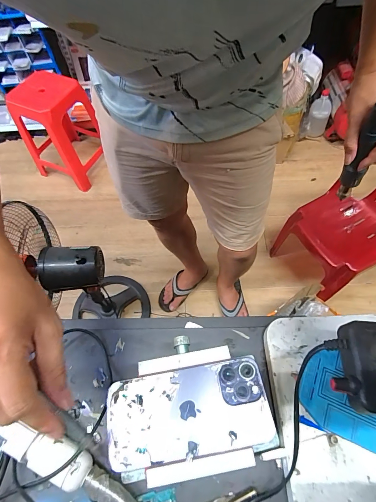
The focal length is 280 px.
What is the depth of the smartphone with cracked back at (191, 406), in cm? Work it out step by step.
Edge pixels: (106, 430), (267, 400)
Physical size ≈ 16.3 cm
Size in the image = √((267 - 106)² + (430 - 400)²) = 164 px
Distance = focal length × physical size / size in the image = 280 × 16.3 / 164 = 27.8 cm
